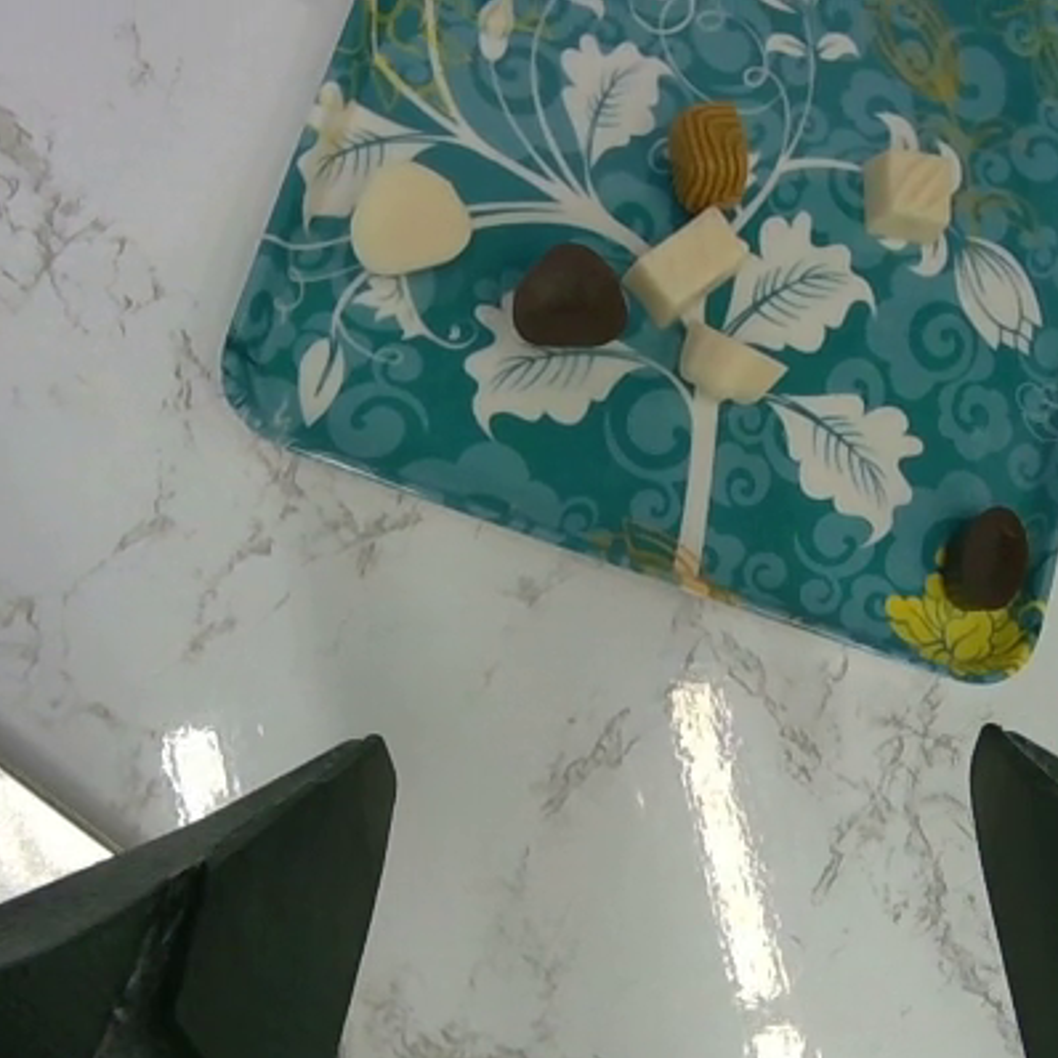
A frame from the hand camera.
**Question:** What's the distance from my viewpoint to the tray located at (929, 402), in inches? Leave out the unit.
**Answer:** 14.0

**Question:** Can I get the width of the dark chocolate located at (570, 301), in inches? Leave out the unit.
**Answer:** 1.2

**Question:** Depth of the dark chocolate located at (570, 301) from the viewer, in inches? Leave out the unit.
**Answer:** 11.8

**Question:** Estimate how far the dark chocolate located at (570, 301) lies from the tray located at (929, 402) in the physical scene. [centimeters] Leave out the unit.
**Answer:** 13.0

